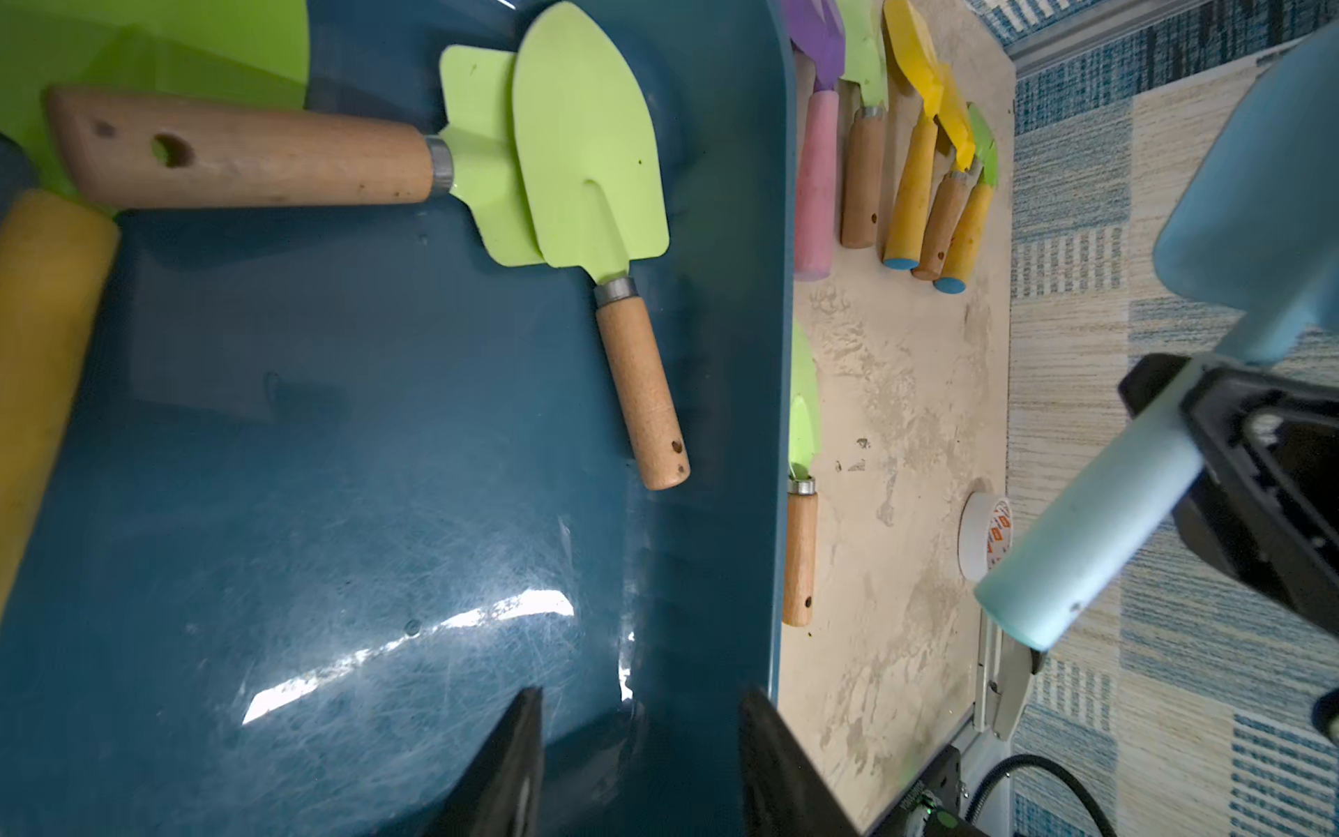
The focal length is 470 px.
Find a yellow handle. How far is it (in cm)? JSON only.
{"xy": [913, 190], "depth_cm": 36.6}
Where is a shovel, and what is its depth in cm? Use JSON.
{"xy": [579, 106], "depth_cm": 18.5}
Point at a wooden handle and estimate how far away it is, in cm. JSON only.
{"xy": [150, 152], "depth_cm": 10.3}
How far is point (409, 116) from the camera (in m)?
0.16
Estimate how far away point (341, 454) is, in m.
0.15
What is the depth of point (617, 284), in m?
0.20
